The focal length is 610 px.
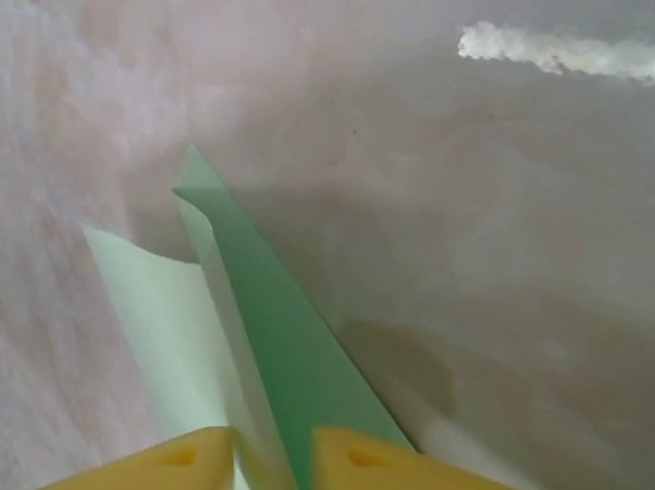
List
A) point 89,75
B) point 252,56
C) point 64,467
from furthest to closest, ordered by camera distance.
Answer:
point 64,467 > point 89,75 > point 252,56

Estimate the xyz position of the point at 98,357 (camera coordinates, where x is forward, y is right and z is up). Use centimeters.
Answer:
(20.1, -7.7, -3.8)

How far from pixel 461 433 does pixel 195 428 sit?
0.08 metres

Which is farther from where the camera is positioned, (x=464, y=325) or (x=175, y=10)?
(x=175, y=10)

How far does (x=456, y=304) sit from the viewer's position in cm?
9.7

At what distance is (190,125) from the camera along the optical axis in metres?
0.13

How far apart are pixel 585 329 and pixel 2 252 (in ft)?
0.80

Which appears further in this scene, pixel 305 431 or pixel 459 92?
pixel 305 431

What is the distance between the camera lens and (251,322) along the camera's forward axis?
128mm

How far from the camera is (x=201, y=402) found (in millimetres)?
154

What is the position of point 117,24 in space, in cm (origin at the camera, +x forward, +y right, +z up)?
(14.6, -5.2, 5.5)

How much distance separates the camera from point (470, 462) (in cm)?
10.2

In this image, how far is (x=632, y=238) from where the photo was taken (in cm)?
7.7

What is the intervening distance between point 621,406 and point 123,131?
0.419 ft

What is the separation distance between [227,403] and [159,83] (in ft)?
0.25

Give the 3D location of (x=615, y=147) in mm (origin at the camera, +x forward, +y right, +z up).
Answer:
(76, 34, 12)

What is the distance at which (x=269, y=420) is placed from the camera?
0.13 m

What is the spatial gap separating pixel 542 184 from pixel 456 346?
30mm

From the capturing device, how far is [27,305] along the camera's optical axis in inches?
9.62

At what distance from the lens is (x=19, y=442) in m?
0.30

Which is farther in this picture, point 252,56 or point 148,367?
point 148,367

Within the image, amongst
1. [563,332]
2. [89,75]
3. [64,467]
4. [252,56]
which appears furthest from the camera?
[64,467]

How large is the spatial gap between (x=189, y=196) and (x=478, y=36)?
79 millimetres
